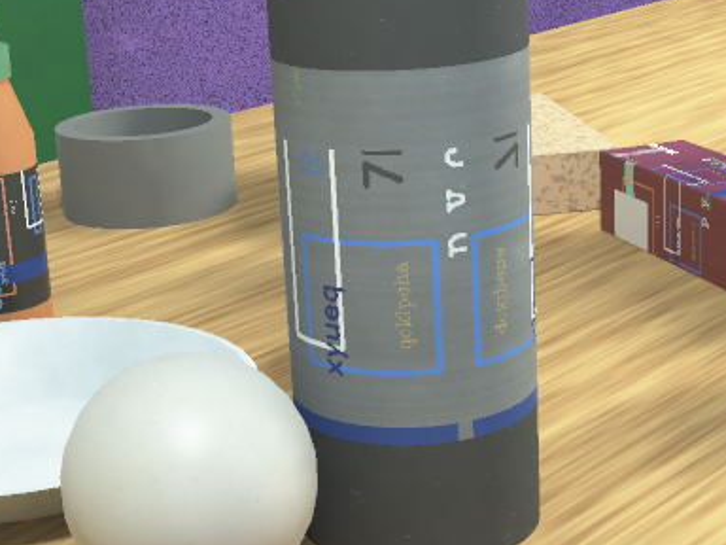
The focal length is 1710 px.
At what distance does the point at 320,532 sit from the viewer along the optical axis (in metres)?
0.522

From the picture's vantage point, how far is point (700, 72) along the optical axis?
4.091 feet

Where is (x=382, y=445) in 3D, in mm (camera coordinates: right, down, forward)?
(6, 51, 498)

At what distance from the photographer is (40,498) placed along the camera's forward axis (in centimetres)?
53.2

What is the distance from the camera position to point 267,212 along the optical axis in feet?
3.027

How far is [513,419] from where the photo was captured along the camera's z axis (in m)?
0.508

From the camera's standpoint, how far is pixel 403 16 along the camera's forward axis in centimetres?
46.1

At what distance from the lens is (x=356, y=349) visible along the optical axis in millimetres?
492

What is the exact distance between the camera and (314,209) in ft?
1.599

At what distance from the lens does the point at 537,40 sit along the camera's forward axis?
1423 millimetres
